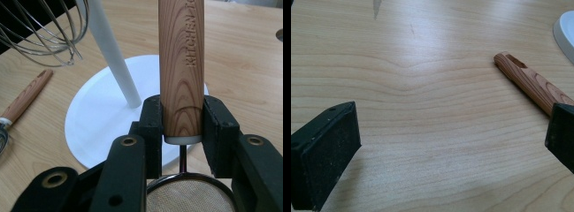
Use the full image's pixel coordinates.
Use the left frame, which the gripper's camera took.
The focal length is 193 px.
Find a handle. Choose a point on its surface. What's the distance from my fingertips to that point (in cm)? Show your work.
Where the fingertips would meet: pixel (185, 117), depth ≈ 11.2 cm
Handle: pixel (182, 66), depth ≈ 9.2 cm
Forward = object depth − fingertip depth = 9.2 − 11.2 = -2.0 cm
Right of the fingertips ≈ -0.3 cm
Down from the fingertips ≈ -2.5 cm
Total distance = √(forward² + right² + down²) = √((-2.0)² + (-0.3)² + (-2.5)²) = 3.2 cm
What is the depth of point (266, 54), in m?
0.312
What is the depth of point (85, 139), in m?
0.253
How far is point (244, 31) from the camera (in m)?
0.358
